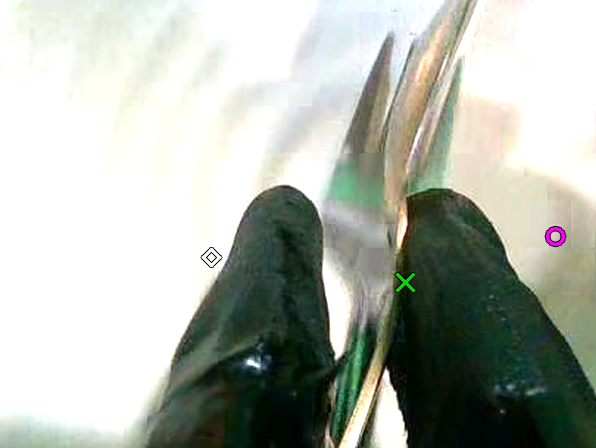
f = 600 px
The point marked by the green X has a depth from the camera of 7.8 centimeters.
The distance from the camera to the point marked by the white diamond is 13.4 centimeters.
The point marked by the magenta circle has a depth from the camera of 13.3 centimeters.
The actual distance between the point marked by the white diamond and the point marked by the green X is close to 6.5 centimeters.
